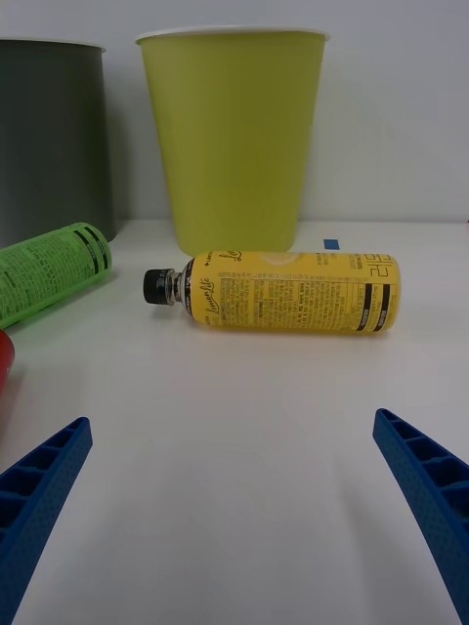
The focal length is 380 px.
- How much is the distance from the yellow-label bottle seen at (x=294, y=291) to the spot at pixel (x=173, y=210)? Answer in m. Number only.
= 0.242
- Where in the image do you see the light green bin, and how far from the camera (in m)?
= (x=235, y=138), 0.383 m
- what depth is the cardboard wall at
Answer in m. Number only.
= Not in view.
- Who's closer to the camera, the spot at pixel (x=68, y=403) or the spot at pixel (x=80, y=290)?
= spot at pixel (x=68, y=403)
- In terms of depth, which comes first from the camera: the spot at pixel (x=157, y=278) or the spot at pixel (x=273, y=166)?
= spot at pixel (x=157, y=278)
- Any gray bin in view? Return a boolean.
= True
